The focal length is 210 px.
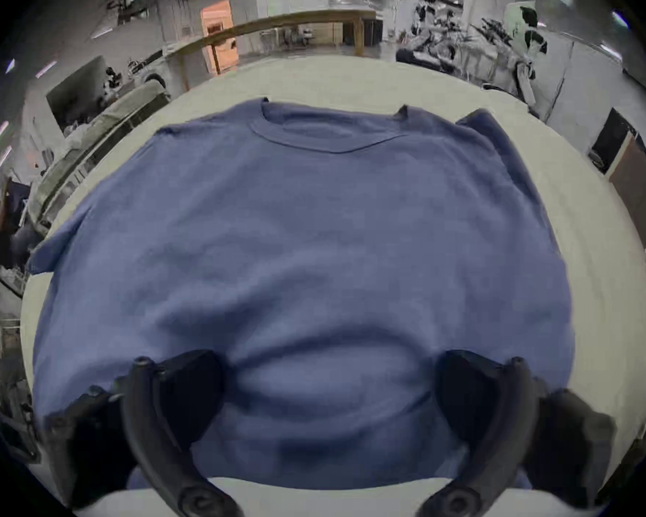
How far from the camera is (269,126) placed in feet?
0.626

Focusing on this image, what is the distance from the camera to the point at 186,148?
18.9 cm

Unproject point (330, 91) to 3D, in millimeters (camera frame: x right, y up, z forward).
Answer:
(9, 255, 250)

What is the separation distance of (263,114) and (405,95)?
22.4cm

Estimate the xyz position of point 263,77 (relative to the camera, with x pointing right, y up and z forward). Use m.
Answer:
(-0.146, 0.429, 0.355)

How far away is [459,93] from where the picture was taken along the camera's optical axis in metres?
0.299

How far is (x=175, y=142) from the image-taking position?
0.196 metres

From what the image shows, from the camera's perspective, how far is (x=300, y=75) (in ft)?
1.084

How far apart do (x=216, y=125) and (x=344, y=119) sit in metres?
0.154

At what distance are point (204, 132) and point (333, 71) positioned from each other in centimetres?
34.6

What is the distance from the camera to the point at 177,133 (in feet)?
0.666

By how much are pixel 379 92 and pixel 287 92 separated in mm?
146

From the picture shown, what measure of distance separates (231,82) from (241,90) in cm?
16.3

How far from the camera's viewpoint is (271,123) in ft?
0.636

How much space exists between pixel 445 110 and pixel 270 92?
0.283 m

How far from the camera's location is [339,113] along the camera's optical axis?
19.0 cm

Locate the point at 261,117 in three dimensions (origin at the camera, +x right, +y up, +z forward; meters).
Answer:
(-0.073, 0.162, 0.197)

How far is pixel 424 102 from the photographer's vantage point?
0.232m
